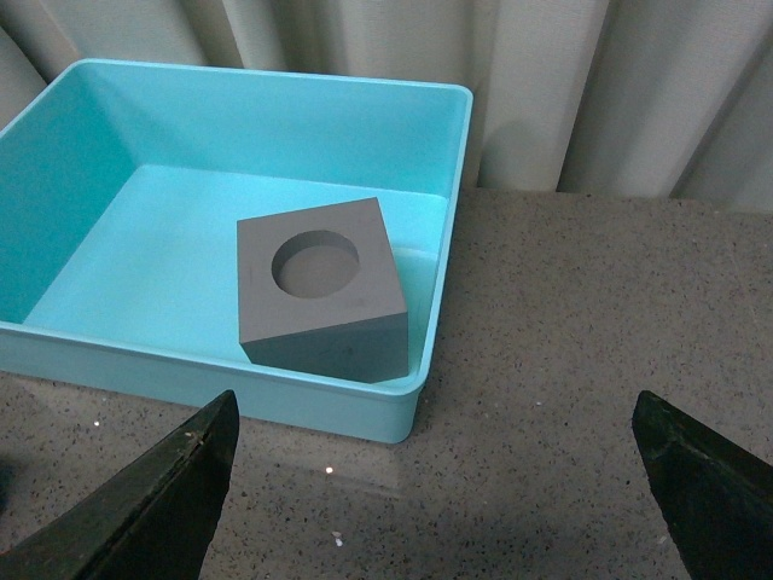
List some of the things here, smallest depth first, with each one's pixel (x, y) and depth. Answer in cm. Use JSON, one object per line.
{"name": "gray block", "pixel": [320, 290], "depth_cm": 27.4}
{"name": "gray curtain", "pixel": [651, 98], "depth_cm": 36.2}
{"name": "light blue plastic bin", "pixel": [125, 186], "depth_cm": 43.9}

